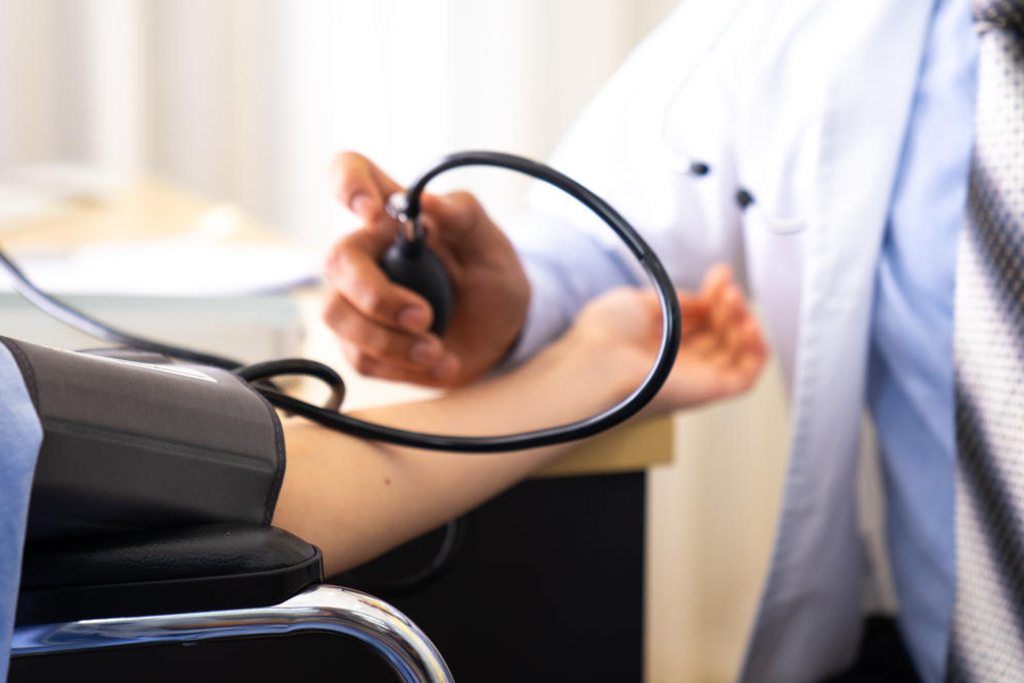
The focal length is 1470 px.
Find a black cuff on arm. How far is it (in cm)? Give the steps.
Pixel: (145, 444)
Edge pixels: (44, 426), (282, 464)
Apparent span = √((282 - 44)² + (464 - 426)²) = 241 px
Actual span ≈ 13.1 cm
Distance from the camera = focal length · actual span / apparent span = 1470 · 13.1 / 241 = 79.9 cm
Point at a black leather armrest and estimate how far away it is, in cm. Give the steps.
Pixel: (163, 572)
Edge pixels: (20, 584), (321, 558)
Apparent span = √((321 - 20)² + (584 - 558)²) = 302 px
Actual span ≈ 15.7 cm
Distance from the camera = focal length · actual span / apparent span = 1470 · 15.7 / 302 = 76.4 cm
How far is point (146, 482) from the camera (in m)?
0.79
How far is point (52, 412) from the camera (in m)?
0.77
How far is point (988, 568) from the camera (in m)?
1.17
